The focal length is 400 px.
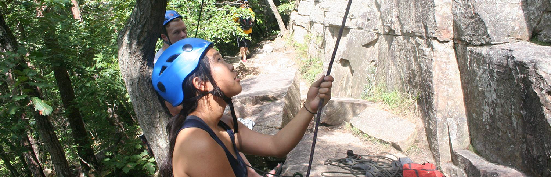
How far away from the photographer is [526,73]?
2.45 m

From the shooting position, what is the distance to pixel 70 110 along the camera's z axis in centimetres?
604

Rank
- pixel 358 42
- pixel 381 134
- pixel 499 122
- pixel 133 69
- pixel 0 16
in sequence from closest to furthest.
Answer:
1. pixel 133 69
2. pixel 499 122
3. pixel 0 16
4. pixel 381 134
5. pixel 358 42

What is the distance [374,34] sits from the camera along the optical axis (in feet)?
18.8

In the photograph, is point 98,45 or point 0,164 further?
point 0,164

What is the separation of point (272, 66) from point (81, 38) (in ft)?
19.9

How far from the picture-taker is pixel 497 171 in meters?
2.81

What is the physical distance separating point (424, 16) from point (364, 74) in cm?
200

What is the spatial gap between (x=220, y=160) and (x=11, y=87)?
290 centimetres

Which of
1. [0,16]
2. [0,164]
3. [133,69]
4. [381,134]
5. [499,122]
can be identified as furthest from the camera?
[0,164]

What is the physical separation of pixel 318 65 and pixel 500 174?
623cm

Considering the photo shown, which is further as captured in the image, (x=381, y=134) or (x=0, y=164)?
(x=0, y=164)

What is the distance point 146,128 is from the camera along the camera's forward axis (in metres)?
2.51

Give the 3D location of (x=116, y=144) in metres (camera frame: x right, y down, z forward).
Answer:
(-2.40, 0.85, 5.98)

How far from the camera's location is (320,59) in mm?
8945

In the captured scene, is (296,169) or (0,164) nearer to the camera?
(296,169)

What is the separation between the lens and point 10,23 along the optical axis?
179 inches

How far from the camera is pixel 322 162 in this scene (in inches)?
157

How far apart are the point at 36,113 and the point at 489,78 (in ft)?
14.1

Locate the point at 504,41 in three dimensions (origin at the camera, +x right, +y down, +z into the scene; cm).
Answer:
(171, -35, 297)

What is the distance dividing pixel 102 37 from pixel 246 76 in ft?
16.0

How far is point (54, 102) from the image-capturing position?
7180mm

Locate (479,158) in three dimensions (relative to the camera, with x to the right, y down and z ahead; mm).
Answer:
(1697, 580, 3299)
